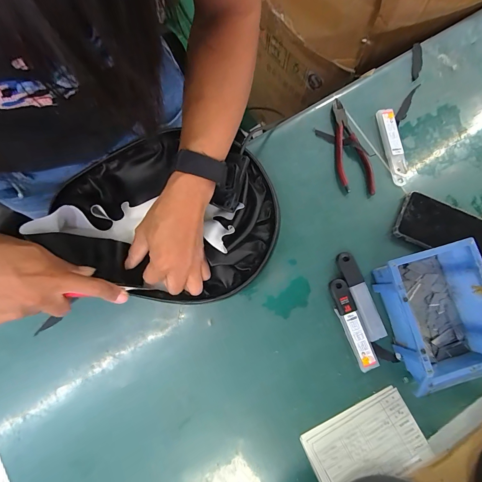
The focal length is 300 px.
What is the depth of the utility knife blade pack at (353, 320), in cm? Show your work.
Edge pixels: (333, 279), (370, 370)
True size parallel to the image plane ~ 13.9 cm
Size in pixels = sqrt((370 - 333)**2 + (370 - 279)**2) = 98 px
Distance from the camera = focal length * true size / size in pixels = 300 * 13.9 / 98 = 42.6 cm
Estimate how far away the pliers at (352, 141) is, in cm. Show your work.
Edge pixels: (337, 99), (368, 194)
True size parallel to the image plane ~ 15.9 cm
Size in pixels = sqrt((368 - 337)**2 + (194 - 99)**2) = 100 px
Distance from the camera = focal length * true size / size in pixels = 300 * 15.9 / 100 = 47.7 cm
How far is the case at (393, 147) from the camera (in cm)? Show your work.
Edge pixels: (383, 109), (402, 186)
True size parallel to the image plane ~ 12.5 cm
Size in pixels = sqrt((402 - 383)**2 + (186 - 109)**2) = 79 px
Distance from the camera = focal length * true size / size in pixels = 300 * 12.5 / 79 = 47.5 cm
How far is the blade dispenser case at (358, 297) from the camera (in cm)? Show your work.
Edge pixels: (341, 252), (379, 339)
True size parallel to the image plane ~ 13.6 cm
Size in pixels = sqrt((379 - 341)**2 + (339 - 252)**2) = 95 px
Distance from the camera = focal length * true size / size in pixels = 300 * 13.6 / 95 = 42.9 cm
